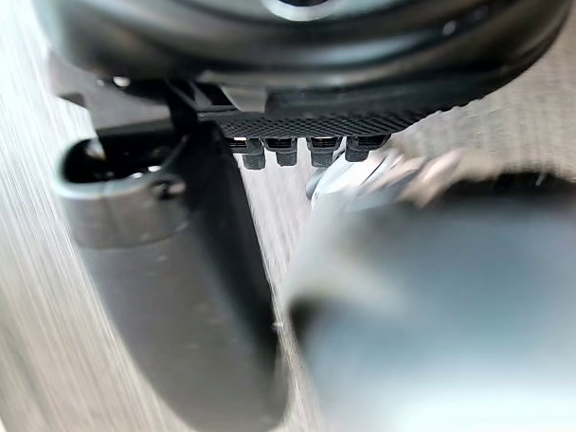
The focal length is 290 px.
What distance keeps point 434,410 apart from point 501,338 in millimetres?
31

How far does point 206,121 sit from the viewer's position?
0.064 m

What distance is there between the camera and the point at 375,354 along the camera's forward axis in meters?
0.100

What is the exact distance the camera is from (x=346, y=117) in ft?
0.234

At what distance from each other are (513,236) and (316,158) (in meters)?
0.080

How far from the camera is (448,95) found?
6.1 cm

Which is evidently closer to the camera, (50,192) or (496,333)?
(496,333)

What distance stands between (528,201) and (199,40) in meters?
0.112

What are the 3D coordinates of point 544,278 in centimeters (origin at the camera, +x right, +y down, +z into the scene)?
(6.6, 1.6, 7.1)

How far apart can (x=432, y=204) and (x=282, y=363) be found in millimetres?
83

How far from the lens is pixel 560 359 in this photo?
78 millimetres

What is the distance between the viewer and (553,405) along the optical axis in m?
0.071

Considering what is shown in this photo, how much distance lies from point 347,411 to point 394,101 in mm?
95

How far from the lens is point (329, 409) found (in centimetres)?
9.8

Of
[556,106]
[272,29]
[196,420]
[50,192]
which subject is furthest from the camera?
[50,192]

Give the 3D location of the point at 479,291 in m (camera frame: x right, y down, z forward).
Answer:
(0.050, 0.020, 0.073)

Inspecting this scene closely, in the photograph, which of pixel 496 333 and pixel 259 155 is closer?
pixel 496 333

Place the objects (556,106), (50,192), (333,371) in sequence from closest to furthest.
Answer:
(333,371) → (556,106) → (50,192)

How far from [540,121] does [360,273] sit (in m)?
0.640

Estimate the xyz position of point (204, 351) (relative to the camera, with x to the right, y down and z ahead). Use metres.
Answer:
(-0.018, 0.029, 0.063)

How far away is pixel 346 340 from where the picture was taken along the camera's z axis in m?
0.109

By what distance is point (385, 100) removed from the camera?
2.30 inches

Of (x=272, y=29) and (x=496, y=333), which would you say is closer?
(x=272, y=29)
